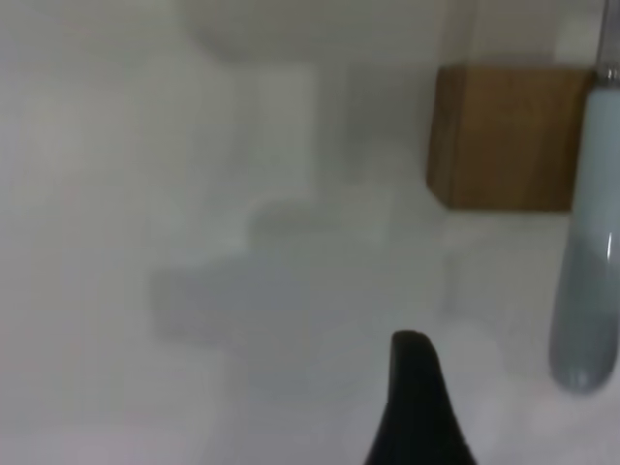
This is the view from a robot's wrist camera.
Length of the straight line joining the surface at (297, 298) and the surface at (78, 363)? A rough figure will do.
0.07 m
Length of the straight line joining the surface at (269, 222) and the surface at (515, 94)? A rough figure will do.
0.08 m
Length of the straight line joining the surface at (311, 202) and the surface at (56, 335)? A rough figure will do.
0.09 m
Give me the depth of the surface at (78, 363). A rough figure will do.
0.19 m
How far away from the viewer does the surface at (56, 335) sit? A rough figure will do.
0.19 m
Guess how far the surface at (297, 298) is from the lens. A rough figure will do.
0.18 m
